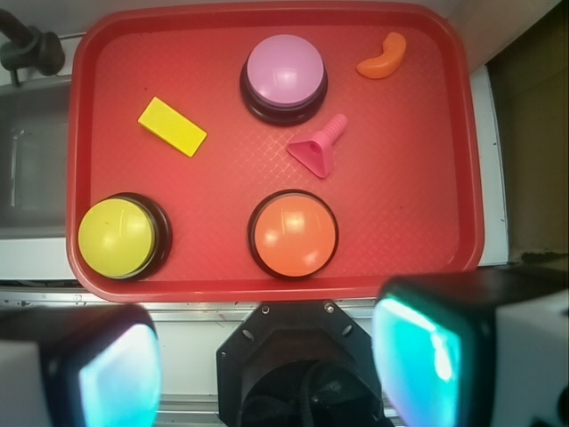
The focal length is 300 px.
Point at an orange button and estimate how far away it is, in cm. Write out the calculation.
Pixel: (293, 234)
Opposite edges: (248, 234), (337, 234)
Apparent size = 337 − 248 = 89 px
Physical size ≈ 7.8 cm
Distance from the camera = focal length × physical size / apparent size = 300 × 7.8 / 89 = 26.3 cm
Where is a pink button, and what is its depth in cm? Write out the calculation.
Pixel: (285, 75)
Opposite edges: (246, 71), (324, 71)
Apparent size = 324 − 246 = 78 px
Physical size ≈ 7.2 cm
Distance from the camera = focal length × physical size / apparent size = 300 × 7.2 / 78 = 27.7 cm
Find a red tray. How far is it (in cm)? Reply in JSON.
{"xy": [464, 133], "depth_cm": 28.8}
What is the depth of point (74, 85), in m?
0.292
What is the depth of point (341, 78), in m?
0.300
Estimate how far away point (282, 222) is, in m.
0.251
